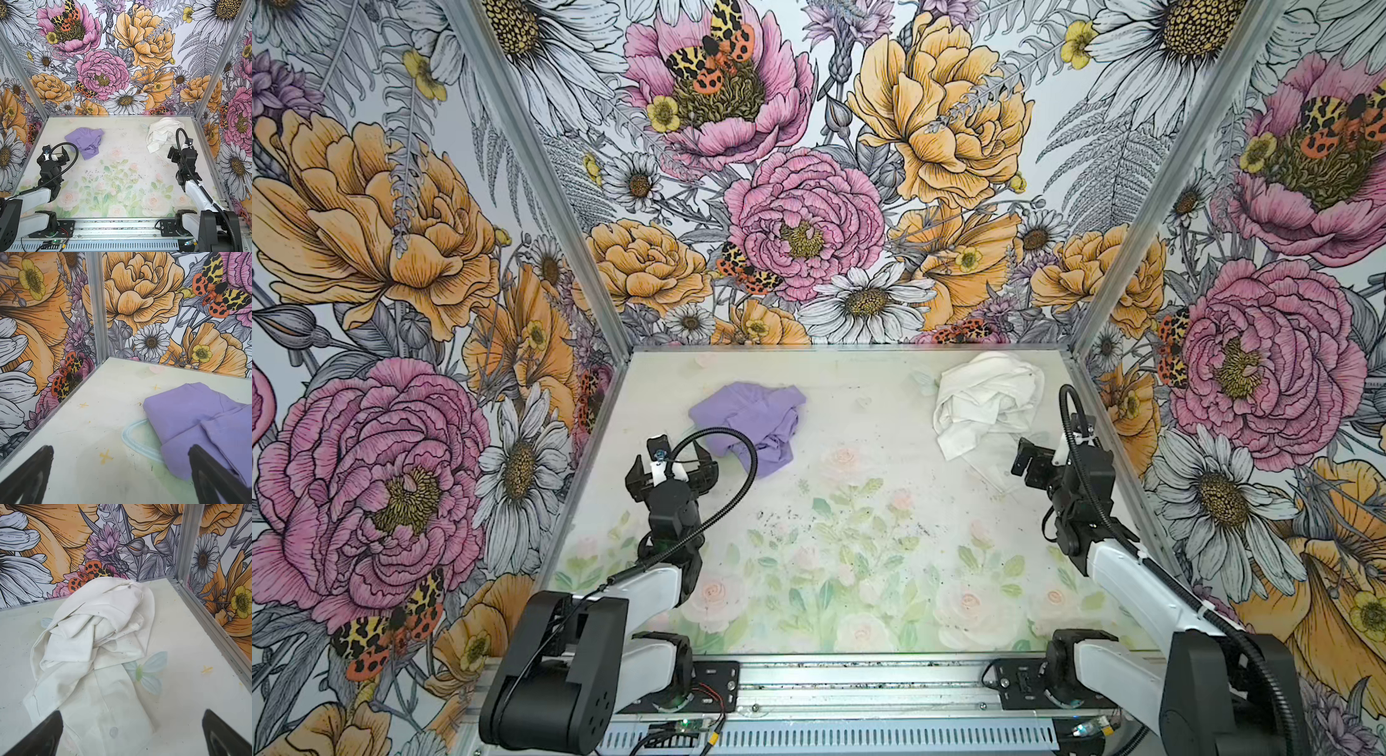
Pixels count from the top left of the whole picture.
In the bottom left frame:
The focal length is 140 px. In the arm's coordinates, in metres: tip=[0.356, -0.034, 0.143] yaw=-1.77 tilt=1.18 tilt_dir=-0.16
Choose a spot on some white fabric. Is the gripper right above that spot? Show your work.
White fabric: pixel (100, 634)
Going straight down, the gripper lands at: (139, 743)
Error right in the picture ≈ -0.057 m
Error up in the picture ≈ 0.133 m
Picture right, in the arm's axes = (cos(yaw), sin(yaw)) = (cos(-1.77), sin(-1.77)) = (-0.198, -0.980)
Picture up, in the arm's axes = (-sin(yaw), cos(yaw)) = (0.980, -0.198)
Move = error right × picture right + error up × picture up = -0.057 × (-0.198, -0.980) + 0.133 × (0.980, -0.198) = (0.142, 0.030) m
Target = tip + move = (0.356, -0.034) + (0.142, 0.030) = (0.498, -0.004) m
Distance to move = √(0.142² + 0.030²) = 0.145 m
Lined up (within 0.02 m)? 0.145 ≥ 0.02, so no
